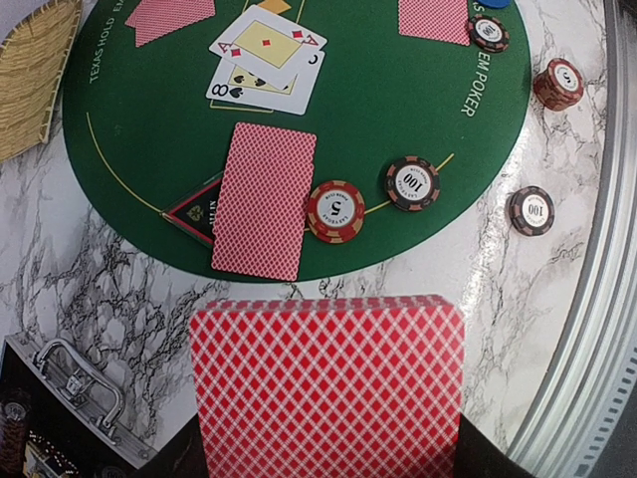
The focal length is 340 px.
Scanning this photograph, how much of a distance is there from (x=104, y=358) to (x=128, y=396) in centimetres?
4.2

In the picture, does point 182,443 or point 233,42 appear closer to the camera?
point 182,443

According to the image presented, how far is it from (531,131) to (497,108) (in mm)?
38

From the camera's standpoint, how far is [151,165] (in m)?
0.253

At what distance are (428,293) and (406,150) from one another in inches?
4.25

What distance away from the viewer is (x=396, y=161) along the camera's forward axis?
23.3 cm

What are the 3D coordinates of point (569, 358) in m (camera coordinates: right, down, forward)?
(0.217, 0.100, 0.231)

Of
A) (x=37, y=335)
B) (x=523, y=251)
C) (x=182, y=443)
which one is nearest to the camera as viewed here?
(x=182, y=443)

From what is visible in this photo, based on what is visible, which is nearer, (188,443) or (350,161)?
(188,443)

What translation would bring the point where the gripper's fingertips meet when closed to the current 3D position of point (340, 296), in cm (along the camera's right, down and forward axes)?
(1.1, -1.6, 15.1)

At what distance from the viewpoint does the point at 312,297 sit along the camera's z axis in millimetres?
245

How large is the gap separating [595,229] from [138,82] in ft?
1.443

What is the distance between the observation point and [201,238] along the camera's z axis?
0.806 feet

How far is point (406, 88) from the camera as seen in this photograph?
0.801ft

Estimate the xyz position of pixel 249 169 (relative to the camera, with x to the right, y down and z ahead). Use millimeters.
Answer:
(-56, -56, 240)

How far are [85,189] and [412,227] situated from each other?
0.956 ft

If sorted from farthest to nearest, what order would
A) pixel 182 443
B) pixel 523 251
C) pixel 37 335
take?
pixel 37 335
pixel 523 251
pixel 182 443

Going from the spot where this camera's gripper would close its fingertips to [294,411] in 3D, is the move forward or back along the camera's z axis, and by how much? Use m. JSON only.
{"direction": "back", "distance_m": 0.027}

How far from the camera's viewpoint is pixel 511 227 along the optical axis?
0.238m

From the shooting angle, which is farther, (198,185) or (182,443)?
(198,185)

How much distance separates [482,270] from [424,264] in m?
0.047

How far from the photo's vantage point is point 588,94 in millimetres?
237

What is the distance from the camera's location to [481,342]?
0.236 m

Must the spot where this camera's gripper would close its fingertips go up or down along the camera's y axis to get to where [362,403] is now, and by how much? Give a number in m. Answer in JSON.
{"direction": "up", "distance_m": 0.020}

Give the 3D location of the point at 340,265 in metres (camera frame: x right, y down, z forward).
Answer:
(0.012, 0.014, 0.242)

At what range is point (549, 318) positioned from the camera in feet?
0.766

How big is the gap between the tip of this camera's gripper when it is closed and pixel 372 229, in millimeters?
166
